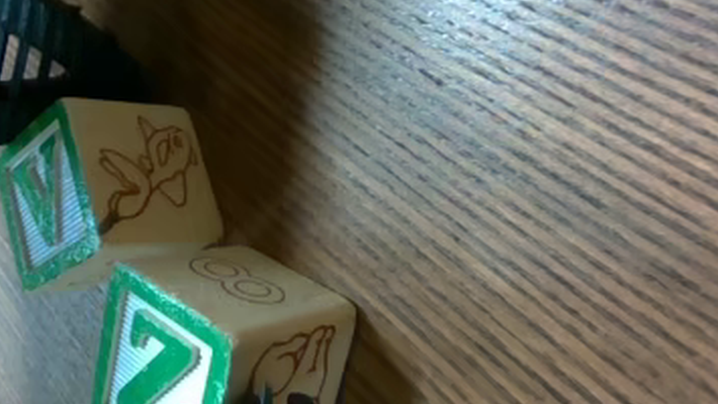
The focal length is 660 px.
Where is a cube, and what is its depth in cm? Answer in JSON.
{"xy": [104, 178], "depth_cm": 11.8}
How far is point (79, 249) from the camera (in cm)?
11.6
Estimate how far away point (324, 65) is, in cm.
11.6
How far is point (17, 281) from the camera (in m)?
0.188
